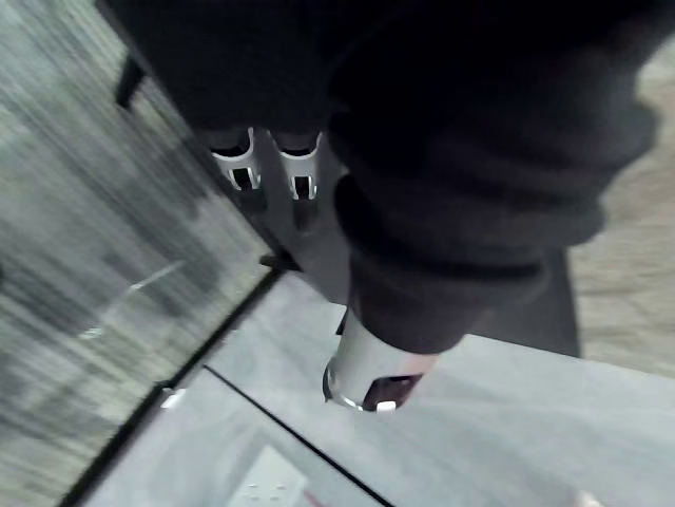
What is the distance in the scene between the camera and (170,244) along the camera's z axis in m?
0.704

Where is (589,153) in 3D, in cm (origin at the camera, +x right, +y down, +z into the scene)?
(4.9, -2.2, 6.4)

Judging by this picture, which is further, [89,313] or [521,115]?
[89,313]

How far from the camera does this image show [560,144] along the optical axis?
0.202ft

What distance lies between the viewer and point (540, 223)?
0.232 ft

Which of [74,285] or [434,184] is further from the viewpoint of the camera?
[74,285]

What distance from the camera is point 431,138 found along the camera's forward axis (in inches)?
2.45

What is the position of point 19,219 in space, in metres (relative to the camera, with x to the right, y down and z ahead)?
(-0.543, -0.075, 0.521)

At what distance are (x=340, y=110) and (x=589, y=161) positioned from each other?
0.053 metres

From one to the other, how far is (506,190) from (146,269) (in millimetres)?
786

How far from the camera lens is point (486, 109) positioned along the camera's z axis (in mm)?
56

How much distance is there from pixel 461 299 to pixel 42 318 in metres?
0.756

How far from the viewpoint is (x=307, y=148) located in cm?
15.7

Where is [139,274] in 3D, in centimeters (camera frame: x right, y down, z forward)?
(-44.7, 2.1, 68.6)

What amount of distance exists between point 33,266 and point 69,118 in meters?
0.265

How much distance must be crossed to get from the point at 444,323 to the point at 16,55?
0.766m

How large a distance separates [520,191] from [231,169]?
13.2cm

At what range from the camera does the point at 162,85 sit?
2.81 inches

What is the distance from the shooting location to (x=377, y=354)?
10.9 centimetres

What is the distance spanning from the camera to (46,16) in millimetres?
507

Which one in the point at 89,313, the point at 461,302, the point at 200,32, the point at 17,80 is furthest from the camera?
the point at 89,313

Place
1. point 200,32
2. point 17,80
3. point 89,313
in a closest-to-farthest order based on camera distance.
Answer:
point 200,32
point 17,80
point 89,313

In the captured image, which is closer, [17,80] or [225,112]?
[225,112]
